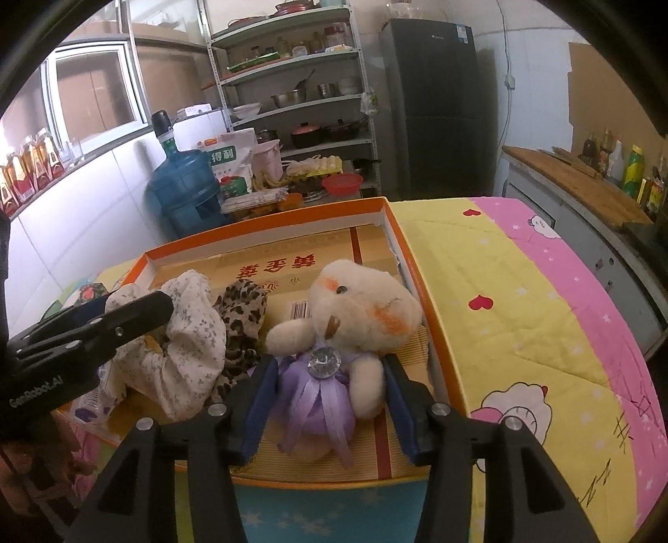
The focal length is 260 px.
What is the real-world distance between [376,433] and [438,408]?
0.165 feet

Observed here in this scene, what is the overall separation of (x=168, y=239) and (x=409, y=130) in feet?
4.924

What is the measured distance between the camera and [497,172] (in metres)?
1.482

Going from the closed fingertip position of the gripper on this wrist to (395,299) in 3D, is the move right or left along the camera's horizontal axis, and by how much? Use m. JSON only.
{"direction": "right", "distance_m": 0.028}

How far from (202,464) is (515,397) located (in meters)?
0.151

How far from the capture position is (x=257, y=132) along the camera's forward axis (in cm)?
169.9

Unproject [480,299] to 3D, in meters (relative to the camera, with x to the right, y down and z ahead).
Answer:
(0.109, 0.005, 0.164)

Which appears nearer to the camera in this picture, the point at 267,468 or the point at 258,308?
the point at 267,468

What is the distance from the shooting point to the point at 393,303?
11.1 cm

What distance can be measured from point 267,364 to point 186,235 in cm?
102.6

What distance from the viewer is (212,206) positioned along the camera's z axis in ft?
2.909

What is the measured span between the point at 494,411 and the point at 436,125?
5.778 ft

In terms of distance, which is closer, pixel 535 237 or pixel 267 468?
pixel 267 468

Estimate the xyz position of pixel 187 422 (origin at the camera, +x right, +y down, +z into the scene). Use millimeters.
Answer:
(-48, 44, 68)

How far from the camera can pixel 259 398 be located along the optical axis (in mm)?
86

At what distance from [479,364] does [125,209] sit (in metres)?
1.021

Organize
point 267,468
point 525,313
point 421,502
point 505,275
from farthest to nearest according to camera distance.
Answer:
1. point 505,275
2. point 525,313
3. point 267,468
4. point 421,502

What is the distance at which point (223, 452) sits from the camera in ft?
0.198

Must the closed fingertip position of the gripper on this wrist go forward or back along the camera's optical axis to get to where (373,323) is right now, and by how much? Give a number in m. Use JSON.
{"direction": "back", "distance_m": 0.021}

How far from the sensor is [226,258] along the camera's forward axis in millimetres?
262

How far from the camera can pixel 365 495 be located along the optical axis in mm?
94

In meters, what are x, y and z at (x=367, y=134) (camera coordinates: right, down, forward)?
(0.267, -1.150, 1.605)

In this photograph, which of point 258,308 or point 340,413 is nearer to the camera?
point 340,413

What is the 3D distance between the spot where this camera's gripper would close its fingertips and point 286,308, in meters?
0.069

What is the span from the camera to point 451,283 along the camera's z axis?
182mm

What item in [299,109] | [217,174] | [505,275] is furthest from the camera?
[299,109]

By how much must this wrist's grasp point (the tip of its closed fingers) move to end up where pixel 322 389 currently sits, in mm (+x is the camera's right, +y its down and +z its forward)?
(-5, 4, -28)
